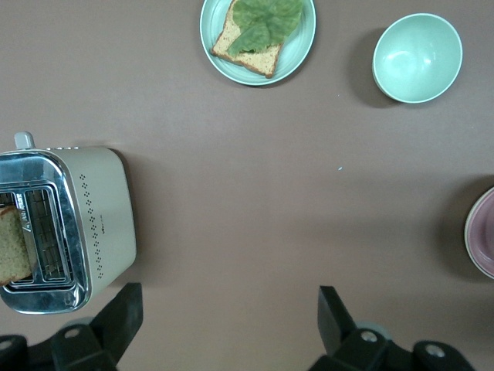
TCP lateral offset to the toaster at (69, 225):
left: 250 mm
